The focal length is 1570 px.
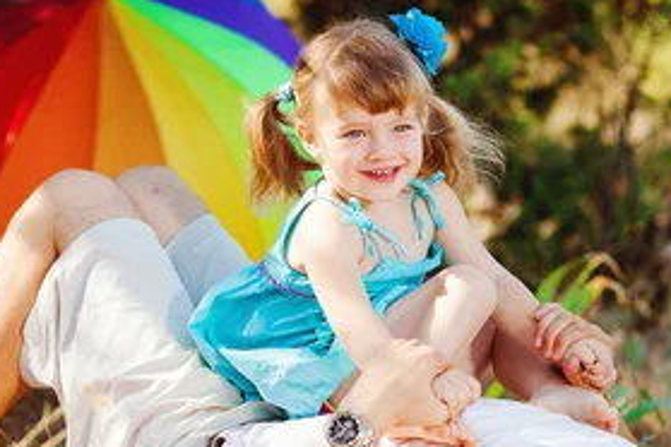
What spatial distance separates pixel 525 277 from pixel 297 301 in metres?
2.62

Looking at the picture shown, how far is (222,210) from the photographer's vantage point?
4093 mm

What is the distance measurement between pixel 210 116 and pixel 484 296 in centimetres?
159

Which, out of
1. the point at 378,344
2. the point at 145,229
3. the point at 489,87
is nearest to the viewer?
the point at 378,344

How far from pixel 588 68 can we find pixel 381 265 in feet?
9.43

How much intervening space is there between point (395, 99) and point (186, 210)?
745 millimetres

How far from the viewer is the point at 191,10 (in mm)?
4281

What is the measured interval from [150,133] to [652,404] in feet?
4.90

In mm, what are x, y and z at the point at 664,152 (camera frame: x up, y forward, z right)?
(259, 5752, 1201)

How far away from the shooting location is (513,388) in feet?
9.67

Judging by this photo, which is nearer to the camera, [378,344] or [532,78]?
[378,344]

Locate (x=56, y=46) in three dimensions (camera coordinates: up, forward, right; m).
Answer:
(0.46, 4.10, -0.73)

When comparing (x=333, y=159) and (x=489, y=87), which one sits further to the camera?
(x=489, y=87)

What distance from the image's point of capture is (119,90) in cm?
414

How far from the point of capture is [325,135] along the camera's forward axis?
2.65m

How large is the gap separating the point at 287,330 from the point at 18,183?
1524 mm

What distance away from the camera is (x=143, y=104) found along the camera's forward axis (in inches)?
163

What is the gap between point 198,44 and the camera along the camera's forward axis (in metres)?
4.19

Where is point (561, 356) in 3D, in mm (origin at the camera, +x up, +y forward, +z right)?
(-236, 2799, 400)

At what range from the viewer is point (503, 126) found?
5.14 meters

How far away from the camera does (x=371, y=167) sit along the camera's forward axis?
2623 mm

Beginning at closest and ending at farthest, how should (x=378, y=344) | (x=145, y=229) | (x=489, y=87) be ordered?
1. (x=378, y=344)
2. (x=145, y=229)
3. (x=489, y=87)
